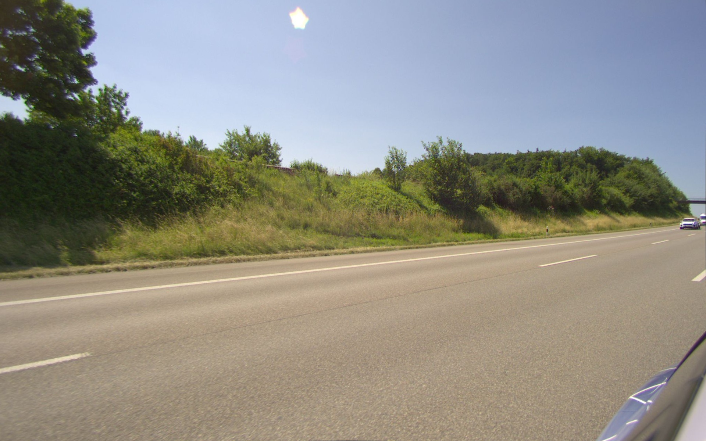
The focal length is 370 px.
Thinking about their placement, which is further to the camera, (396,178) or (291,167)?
(396,178)

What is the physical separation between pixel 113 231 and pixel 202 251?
135 inches

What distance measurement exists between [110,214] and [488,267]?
48.0ft

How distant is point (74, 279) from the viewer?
29.7 ft

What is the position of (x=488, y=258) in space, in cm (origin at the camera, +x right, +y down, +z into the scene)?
(531, 153, 1384)

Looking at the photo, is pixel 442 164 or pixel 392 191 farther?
pixel 442 164

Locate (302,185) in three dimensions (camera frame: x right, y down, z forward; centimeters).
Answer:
(-310, -203, 2466)

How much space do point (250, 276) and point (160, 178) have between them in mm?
9738

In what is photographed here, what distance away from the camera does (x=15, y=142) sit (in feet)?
45.8

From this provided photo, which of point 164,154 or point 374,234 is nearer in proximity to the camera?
point 164,154

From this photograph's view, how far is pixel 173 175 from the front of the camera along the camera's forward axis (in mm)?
17247

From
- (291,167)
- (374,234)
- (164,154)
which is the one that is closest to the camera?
(164,154)

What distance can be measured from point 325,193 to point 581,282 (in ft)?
58.8

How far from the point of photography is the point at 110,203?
1494 cm

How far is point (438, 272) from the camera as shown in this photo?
398 inches

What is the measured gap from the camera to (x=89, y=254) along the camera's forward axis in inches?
473

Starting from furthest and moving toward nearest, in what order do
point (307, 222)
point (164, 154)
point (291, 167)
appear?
point (291, 167) → point (307, 222) → point (164, 154)

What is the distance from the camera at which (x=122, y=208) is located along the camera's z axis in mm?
15182

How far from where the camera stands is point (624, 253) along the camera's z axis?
15.8 meters

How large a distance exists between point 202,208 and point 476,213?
2420 cm

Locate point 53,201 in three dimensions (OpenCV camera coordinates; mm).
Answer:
(-11152, -538, 13800)

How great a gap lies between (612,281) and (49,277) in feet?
45.7

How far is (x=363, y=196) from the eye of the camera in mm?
26139
